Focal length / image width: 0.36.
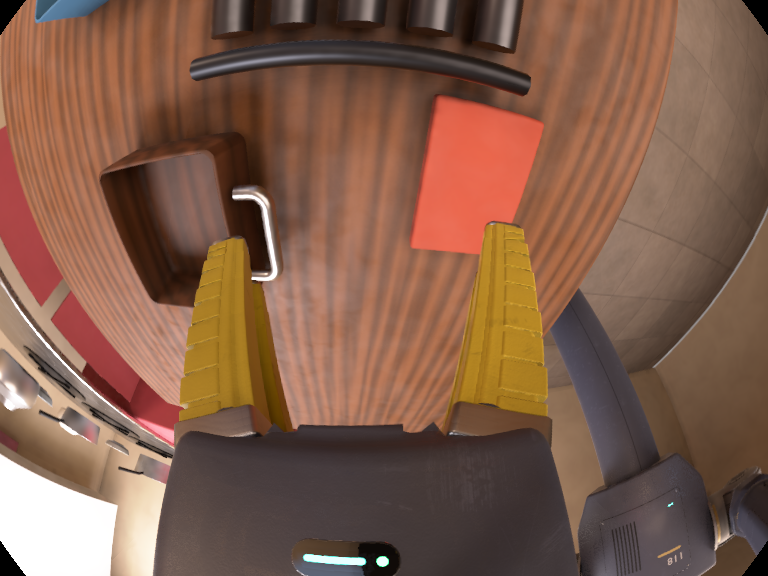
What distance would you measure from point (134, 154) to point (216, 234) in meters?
0.106

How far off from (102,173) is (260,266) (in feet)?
0.533

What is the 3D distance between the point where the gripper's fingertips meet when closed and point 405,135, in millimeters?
96

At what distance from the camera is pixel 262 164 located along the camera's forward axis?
0.178 meters

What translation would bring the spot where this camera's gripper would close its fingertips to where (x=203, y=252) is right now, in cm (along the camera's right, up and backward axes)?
(-16.3, 1.9, -8.0)

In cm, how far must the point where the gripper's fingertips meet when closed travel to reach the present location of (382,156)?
8.5

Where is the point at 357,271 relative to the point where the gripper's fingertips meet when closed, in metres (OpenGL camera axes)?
(-0.014, 0.000, -0.106)

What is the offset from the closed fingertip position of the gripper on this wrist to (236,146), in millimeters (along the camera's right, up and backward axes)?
(-88, 79, -3)

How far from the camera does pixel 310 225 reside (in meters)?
0.217

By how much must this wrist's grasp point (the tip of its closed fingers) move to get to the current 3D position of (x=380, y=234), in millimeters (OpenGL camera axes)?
(7, 29, -80)

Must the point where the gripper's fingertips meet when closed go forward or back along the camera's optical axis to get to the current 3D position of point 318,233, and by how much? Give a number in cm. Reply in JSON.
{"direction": "forward", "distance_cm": 7.7}

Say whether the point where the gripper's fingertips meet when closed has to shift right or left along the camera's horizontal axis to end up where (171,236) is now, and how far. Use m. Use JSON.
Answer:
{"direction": "left", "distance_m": 0.196}

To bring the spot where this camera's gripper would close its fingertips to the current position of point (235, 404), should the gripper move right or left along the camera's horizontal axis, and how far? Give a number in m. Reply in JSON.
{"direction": "left", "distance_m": 0.028}

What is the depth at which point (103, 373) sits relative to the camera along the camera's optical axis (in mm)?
582

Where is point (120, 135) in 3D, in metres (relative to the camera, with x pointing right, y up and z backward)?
(-0.231, 0.133, -0.136)

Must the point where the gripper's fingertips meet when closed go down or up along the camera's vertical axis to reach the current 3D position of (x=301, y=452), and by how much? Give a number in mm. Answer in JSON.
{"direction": "down", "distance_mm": 49}

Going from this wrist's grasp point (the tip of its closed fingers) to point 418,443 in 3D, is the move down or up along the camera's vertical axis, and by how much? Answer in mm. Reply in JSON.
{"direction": "down", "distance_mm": 48}

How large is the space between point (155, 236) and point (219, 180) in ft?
0.461

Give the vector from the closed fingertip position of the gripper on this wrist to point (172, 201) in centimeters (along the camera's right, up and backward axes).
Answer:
(-17.6, 6.1, -4.1)

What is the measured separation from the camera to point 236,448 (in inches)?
1.85
